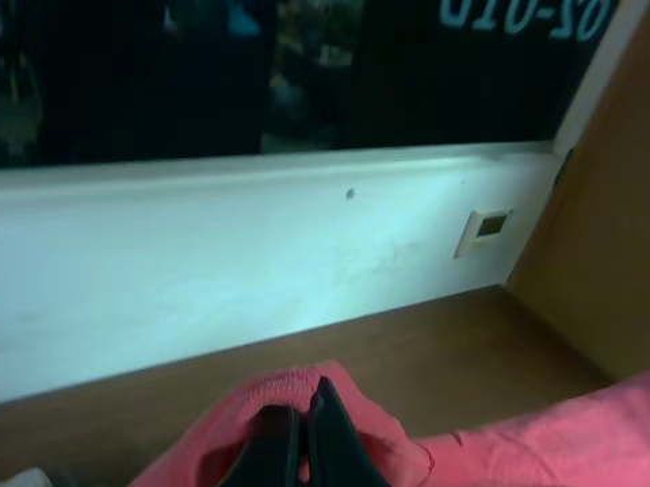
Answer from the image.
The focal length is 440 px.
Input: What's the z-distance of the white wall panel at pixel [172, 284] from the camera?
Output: It's about 718 mm away.
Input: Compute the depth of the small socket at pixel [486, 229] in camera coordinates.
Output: Roughly 1033 mm from the viewpoint.
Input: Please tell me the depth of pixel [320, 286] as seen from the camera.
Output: 886 mm.
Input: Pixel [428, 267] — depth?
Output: Somewhere near 1019 mm.
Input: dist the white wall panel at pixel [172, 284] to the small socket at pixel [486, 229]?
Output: Around 709 mm, point to point.
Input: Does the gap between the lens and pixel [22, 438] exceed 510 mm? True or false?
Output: true
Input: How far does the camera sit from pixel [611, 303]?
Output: That's 981 mm.
